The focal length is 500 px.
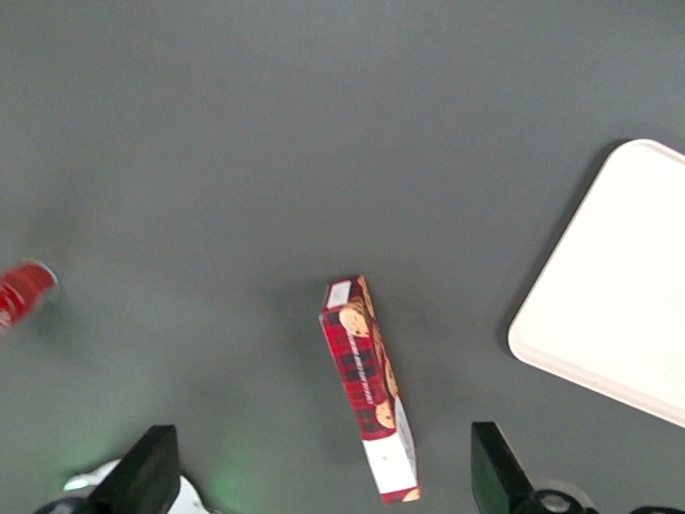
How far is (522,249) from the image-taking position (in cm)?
54.7

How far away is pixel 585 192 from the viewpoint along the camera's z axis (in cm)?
52.7

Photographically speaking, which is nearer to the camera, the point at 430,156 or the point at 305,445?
the point at 430,156

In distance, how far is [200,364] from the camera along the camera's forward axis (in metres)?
0.594

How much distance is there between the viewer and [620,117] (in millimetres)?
509

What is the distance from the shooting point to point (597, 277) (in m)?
0.555

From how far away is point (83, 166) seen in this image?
20.85 inches

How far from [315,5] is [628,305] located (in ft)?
1.533

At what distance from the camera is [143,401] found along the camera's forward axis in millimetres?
609

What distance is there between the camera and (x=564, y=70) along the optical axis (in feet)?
1.629

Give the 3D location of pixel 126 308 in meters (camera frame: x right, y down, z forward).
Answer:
(-0.244, 0.058, 0.574)

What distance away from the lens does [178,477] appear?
153 mm

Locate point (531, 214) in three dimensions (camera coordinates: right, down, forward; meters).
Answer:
(0.205, -0.046, 0.539)

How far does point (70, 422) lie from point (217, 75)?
453mm

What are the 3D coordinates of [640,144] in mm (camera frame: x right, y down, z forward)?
(309, -116, 511)

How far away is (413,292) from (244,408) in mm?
249

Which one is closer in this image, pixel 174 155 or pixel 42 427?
pixel 174 155

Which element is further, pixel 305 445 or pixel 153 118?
pixel 305 445

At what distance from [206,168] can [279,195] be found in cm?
7.9
